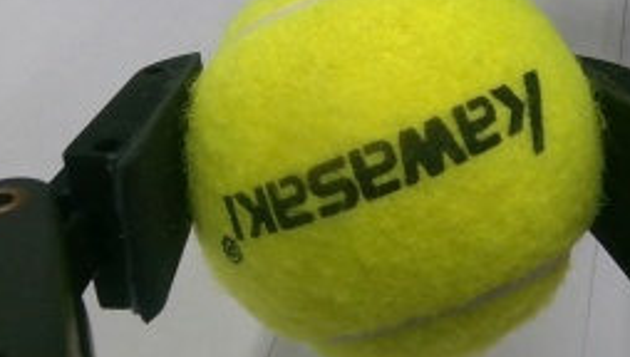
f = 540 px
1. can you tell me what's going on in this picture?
a bright yellow tennis ball with black kawasaki lettering fills most of the view, with dark gripper fingers on its left and right. the background is a plain pale grey surface.
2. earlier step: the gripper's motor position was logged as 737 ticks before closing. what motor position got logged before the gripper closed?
the motor position was logged as 737 ticks.
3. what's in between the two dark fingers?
a yellow tennis ball is between the two dark fingers.
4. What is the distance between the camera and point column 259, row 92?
Approximately 2.4 in.
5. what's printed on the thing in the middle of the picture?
it has the word kawasaki printed on it in black letters, which look upside down here.
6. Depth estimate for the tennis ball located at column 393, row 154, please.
Approximately 2.2 in.
